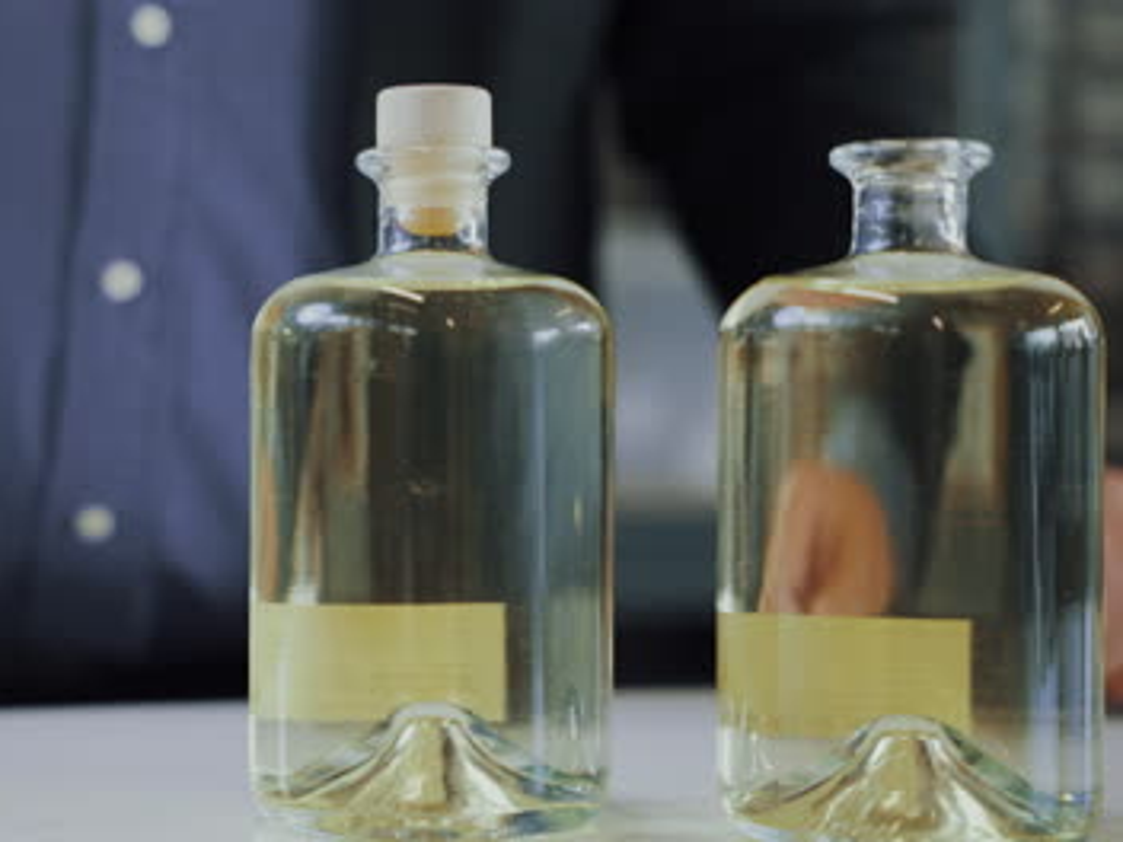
the glass bottle rim located at (x=910, y=157) len: 3.9 centimetres
distance camera to the glass bottle rim located at (x=910, y=157): 73.4 centimetres
est. length of the blank beige label located at (x=378, y=658): 6.0 centimetres
depth at the blank beige label located at (x=378, y=658): 73.8 centimetres
